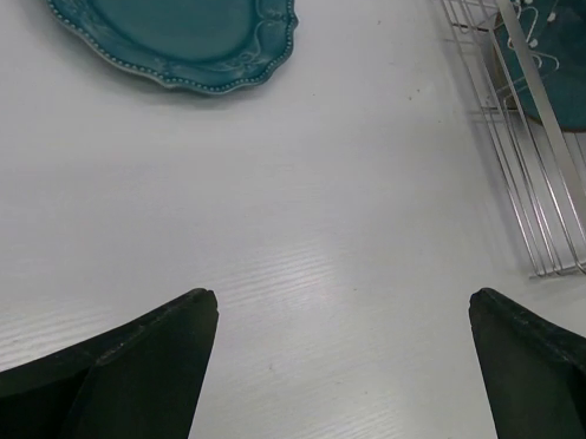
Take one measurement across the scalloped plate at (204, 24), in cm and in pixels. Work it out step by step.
Physical size ≈ 18.1 cm
Edges: (63, 24), (297, 24)
Size in the image = 297 - 63 = 234 px
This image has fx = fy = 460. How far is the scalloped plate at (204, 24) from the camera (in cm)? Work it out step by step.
Distance from the camera = focal length * physical size / size in the image = 460 * 18.1 / 234 = 35.6 cm
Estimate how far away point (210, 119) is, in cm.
36.7
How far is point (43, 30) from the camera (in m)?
0.322
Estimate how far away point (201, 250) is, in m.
0.334
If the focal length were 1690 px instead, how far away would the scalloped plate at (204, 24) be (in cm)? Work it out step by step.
Distance from the camera = focal length * physical size / size in the image = 1690 * 18.1 / 234 = 130.7 cm
